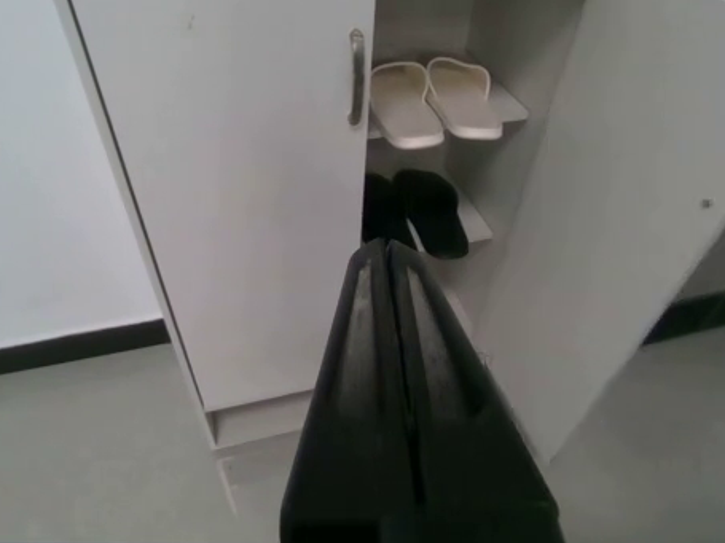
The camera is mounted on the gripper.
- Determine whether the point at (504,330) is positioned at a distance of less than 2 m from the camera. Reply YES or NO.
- YES.
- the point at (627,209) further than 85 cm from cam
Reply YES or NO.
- NO.
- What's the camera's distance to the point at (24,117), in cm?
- About 67.0 cm from the camera.
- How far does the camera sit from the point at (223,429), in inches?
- The point at (223,429) sits about 35.1 in away.
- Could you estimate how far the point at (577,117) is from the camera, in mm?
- I'd say 620 mm.
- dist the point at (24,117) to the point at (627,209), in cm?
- Estimated: 75.5 cm.
